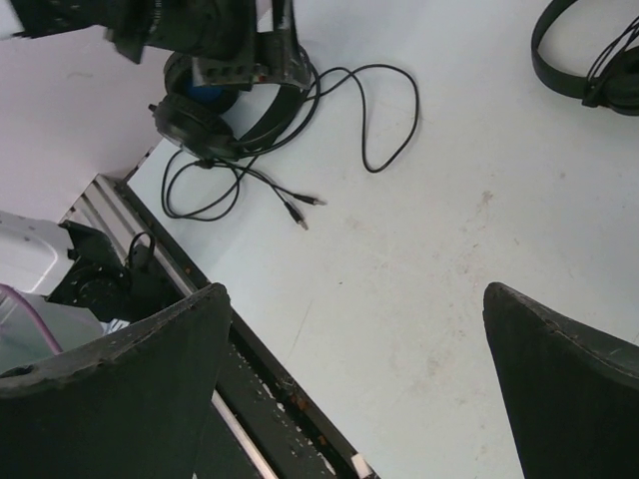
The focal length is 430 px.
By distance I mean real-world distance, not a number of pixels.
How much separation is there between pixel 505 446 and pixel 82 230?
468 millimetres

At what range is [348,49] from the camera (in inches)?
22.93

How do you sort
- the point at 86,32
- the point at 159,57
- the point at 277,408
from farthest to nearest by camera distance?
the point at 159,57, the point at 86,32, the point at 277,408

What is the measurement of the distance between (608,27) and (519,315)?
45.4cm

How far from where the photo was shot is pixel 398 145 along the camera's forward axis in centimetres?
48.6

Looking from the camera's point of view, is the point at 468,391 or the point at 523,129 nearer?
the point at 468,391

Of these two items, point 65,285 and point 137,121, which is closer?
point 65,285

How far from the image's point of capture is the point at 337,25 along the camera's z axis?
611 mm

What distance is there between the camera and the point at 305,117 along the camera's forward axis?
573mm

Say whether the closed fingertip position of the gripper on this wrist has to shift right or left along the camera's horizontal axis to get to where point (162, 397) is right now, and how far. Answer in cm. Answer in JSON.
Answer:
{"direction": "left", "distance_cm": 4.8}

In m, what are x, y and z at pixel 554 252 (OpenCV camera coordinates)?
(0.210, 0.012, 0.365)

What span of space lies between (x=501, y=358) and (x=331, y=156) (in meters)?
0.43

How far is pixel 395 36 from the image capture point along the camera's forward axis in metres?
0.55

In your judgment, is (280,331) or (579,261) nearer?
(579,261)

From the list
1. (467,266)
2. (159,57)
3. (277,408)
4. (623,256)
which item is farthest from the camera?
(159,57)

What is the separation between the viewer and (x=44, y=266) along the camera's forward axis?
43.2cm

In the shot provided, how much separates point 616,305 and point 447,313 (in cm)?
13.9

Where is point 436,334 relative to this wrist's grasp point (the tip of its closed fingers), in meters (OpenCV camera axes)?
(0.097, 0.071, 0.244)

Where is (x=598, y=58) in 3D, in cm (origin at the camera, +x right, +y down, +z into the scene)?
(26.3, -17.1, 38.0)

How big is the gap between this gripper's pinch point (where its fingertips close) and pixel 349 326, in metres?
0.30

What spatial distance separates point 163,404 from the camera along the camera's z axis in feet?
0.34

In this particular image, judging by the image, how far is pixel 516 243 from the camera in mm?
384

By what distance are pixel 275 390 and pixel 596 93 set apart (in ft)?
1.41

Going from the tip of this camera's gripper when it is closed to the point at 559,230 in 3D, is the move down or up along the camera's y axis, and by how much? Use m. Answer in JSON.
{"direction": "up", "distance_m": 0.027}

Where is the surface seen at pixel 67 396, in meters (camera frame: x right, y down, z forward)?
(-0.039, 0.025, 0.070)

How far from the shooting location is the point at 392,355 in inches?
15.98

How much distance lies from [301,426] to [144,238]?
0.37 m
